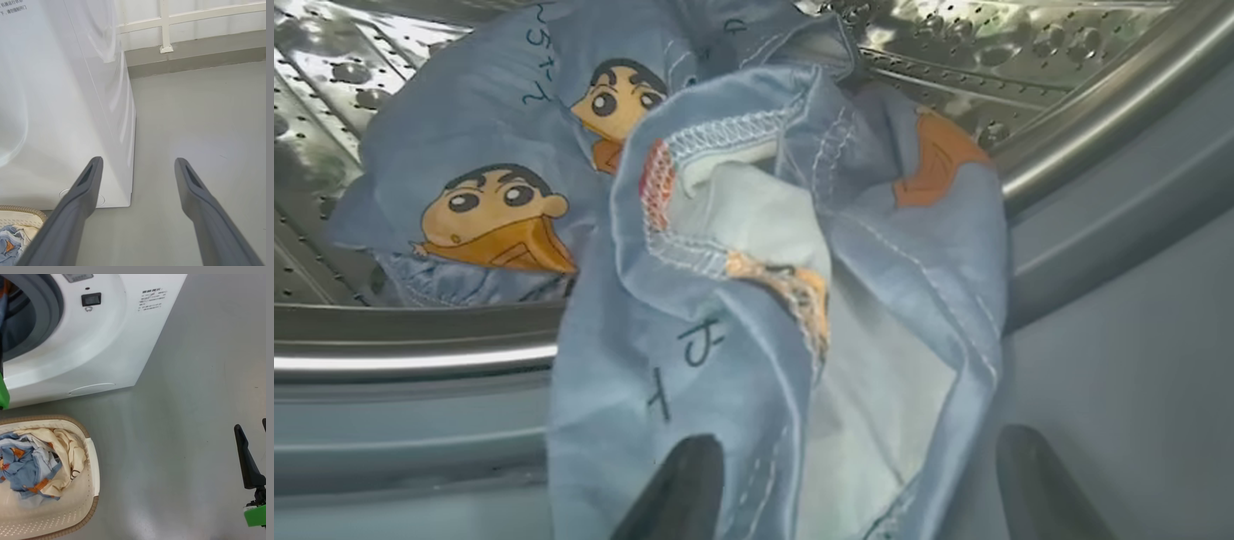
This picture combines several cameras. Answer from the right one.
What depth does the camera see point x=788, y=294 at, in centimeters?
11.1 centimeters.
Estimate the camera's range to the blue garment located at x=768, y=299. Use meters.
0.110 meters.
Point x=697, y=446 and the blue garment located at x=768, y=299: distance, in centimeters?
2.5 centimeters.
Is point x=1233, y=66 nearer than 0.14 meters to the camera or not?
Yes.
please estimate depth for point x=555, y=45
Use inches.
10.3 inches.
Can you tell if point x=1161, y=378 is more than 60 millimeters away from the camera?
Yes.
